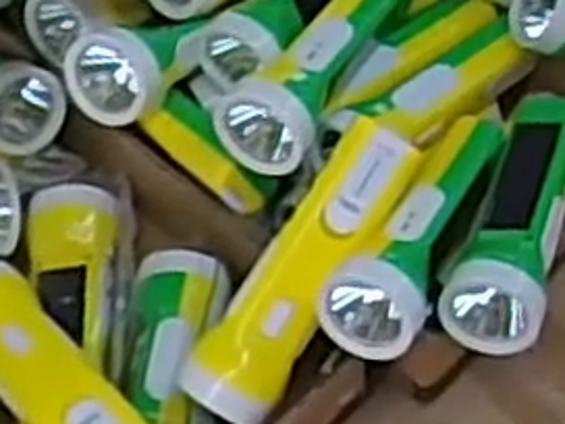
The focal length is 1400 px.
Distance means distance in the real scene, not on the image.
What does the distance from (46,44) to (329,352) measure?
27.7cm

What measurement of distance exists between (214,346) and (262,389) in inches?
1.40

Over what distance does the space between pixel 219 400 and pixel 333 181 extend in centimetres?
12.9

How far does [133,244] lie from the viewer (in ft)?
2.89

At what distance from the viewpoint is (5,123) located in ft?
2.90

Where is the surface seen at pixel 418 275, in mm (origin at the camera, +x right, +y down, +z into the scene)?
(72, 34, 741)

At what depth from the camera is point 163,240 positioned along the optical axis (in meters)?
0.89

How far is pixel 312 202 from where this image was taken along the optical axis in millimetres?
754

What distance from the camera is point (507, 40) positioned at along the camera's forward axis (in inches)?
33.56

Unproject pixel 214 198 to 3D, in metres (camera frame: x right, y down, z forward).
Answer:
(-0.038, -0.008, 0.813)

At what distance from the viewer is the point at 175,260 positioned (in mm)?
827

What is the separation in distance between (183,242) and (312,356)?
0.14 metres

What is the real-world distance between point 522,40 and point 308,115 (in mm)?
165

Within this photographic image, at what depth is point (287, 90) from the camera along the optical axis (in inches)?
30.05

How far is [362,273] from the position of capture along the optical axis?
720 mm

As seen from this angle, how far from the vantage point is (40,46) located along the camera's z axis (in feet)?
2.89

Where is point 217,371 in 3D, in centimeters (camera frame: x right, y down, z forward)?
(-3.4, 8.4, 75.8)
